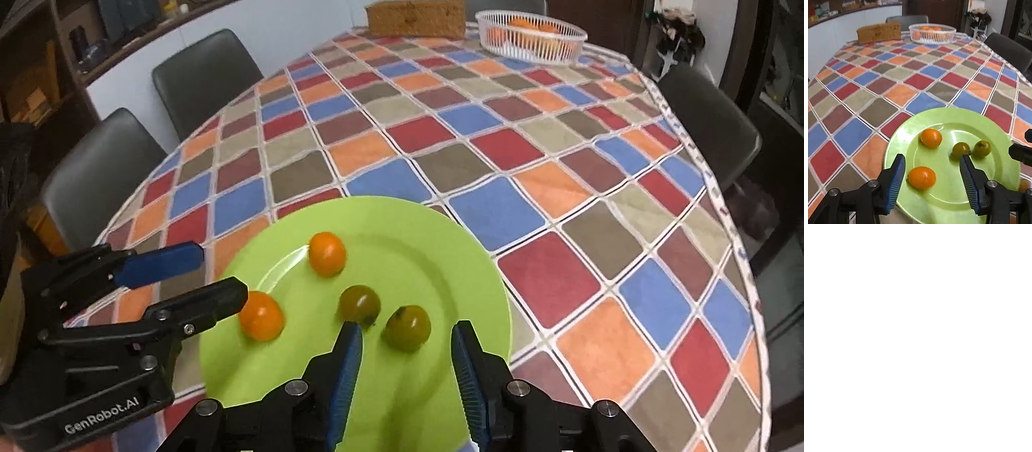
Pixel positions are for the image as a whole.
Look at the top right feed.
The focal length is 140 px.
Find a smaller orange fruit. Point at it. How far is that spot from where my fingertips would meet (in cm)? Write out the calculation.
Where the fingertips would meet: pixel (932, 158), depth ≈ 13.1 cm
Smaller orange fruit: pixel (931, 137), depth ≈ 21.7 cm
Forward = object depth − fingertip depth = 21.7 − 13.1 = 8.6 cm
Right of the fingertips ≈ -0.2 cm
Down from the fingertips ≈ -1.0 cm
Total distance = √(forward² + right² + down²) = √(8.6² + (-0.2)² + (-1.0)²) = 8.7 cm
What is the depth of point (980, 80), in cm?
40.4
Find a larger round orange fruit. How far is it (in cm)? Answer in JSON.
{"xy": [922, 177], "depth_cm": 17.2}
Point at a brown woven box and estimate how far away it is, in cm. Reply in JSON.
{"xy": [879, 32], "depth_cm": 61.5}
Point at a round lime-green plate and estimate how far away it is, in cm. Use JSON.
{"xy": [981, 221], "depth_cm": 13.9}
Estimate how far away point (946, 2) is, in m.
1.577
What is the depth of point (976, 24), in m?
1.565
